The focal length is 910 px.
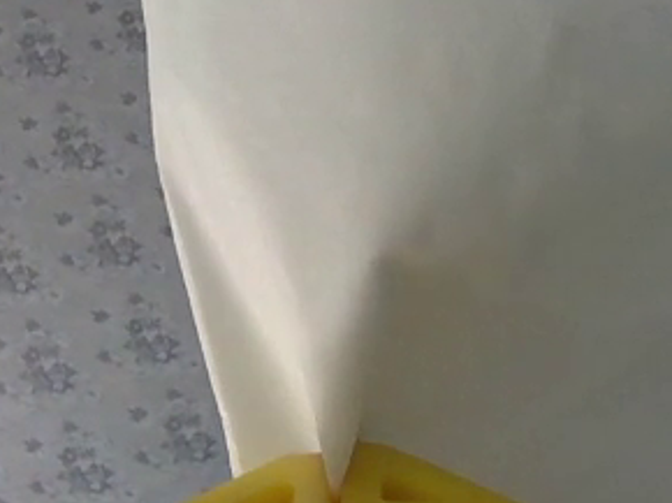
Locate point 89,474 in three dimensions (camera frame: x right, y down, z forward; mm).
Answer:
(-202, 180, 759)

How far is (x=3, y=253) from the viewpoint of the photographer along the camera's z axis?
753 millimetres

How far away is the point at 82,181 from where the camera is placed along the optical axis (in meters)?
0.763

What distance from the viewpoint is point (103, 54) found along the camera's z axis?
2.518 ft

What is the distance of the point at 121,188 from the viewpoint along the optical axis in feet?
2.516

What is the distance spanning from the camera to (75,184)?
762mm

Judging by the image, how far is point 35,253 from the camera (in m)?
0.756

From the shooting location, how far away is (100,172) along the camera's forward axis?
0.765 metres

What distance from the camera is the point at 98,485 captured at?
760 mm

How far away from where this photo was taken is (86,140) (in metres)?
0.764
